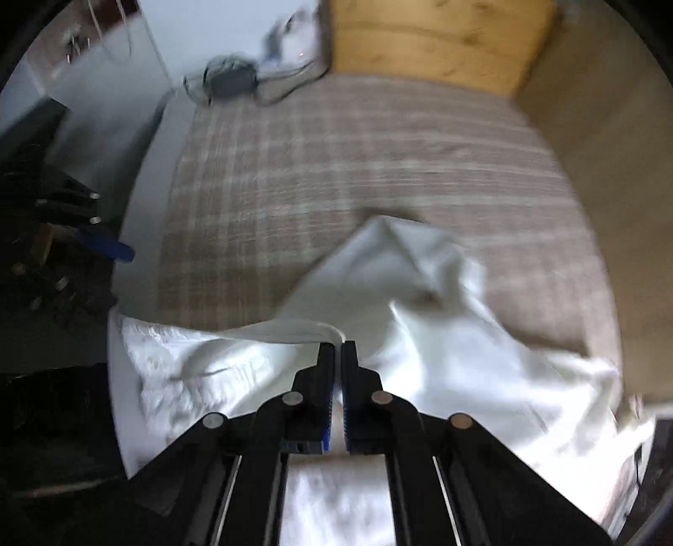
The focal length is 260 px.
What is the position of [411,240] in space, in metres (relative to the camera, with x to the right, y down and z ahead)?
(0.060, -0.031, 0.202)

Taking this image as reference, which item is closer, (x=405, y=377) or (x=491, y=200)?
(x=405, y=377)

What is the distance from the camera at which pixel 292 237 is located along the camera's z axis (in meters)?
0.206

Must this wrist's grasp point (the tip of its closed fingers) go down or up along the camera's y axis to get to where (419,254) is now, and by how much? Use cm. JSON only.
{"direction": "up", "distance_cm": 5.5}

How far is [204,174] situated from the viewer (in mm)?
230

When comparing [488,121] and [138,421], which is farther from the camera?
[488,121]

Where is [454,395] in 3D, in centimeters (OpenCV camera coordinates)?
(8.7, 8.9, 16.5)

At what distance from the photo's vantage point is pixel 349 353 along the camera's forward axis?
10.2cm

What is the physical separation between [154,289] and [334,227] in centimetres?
17.4

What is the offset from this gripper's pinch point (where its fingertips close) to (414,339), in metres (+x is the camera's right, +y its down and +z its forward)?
(0.053, 0.007, 0.042)

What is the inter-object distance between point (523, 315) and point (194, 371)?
10.83 inches

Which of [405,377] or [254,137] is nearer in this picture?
[405,377]

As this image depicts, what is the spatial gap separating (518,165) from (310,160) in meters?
0.264

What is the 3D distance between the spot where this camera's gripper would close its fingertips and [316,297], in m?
0.063

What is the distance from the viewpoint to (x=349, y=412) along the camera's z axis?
7.1cm

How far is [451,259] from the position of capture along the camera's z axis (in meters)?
0.199

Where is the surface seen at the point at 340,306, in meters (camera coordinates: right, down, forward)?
(0.002, 0.020, 0.180)

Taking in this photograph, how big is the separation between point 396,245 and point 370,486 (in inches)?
7.53

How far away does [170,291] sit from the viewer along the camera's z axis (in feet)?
0.626

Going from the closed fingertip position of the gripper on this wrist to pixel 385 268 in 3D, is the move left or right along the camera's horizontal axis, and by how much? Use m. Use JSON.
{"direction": "right", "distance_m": 0.035}

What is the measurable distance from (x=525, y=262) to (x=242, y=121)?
35.6 cm

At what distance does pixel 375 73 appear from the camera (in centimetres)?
29.7

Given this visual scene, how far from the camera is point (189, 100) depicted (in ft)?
0.942

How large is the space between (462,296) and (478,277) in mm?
29

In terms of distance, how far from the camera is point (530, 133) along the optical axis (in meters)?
0.280
